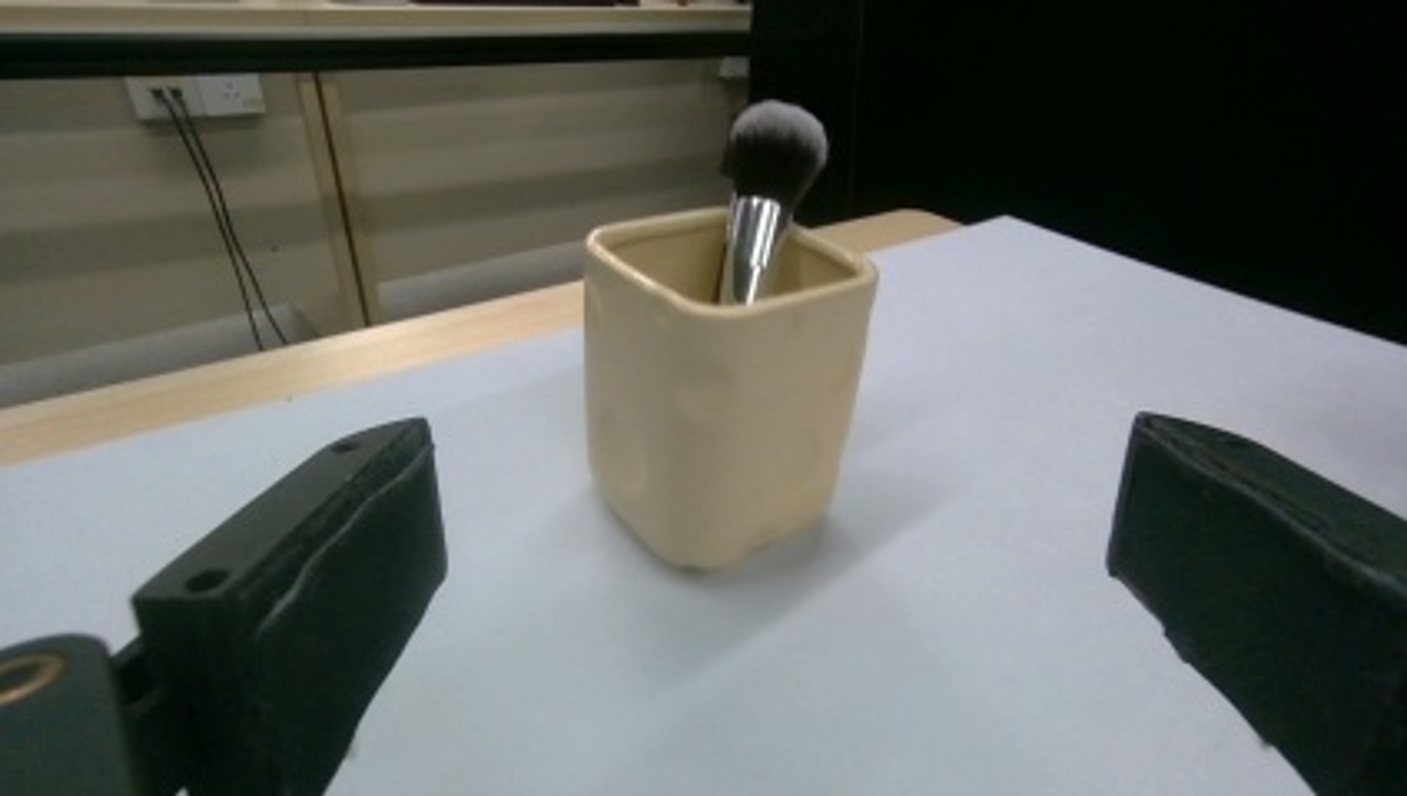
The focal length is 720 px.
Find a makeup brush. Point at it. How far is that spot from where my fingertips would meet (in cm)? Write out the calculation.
Where the fingertips would meet: at (766, 446), depth ≈ 11.4 cm
Makeup brush: at (774, 157), depth ≈ 25.5 cm
Forward = object depth - fingertip depth = 25.5 - 11.4 = 14.1 cm
Right of the fingertips ≈ 1.5 cm
Down from the fingertips ≈ -9.3 cm
Total distance = √(forward² + right² + down²) = √(14.1² + 1.5² + (-9.3)²) = 17.0 cm
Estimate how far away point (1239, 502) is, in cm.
7.2
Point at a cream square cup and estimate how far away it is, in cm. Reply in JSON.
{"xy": [721, 383], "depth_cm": 21.4}
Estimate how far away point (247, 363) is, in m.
0.408
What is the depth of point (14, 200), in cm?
100.6
